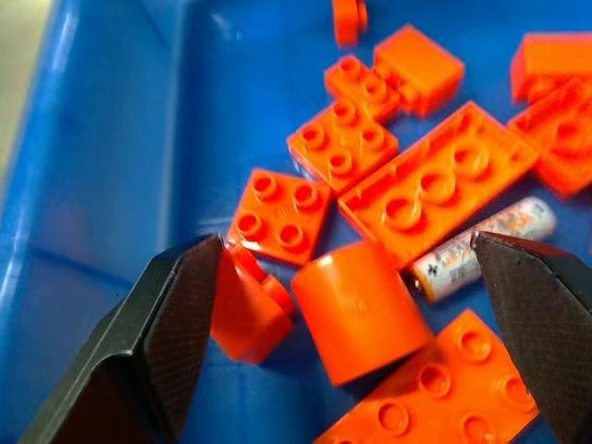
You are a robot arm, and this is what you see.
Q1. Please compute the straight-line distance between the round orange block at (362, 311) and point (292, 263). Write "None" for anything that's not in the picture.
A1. In the real scene, the round orange block at (362, 311) and point (292, 263) are separated by 36 millimetres, point to point.

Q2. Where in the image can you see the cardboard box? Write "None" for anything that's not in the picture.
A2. None

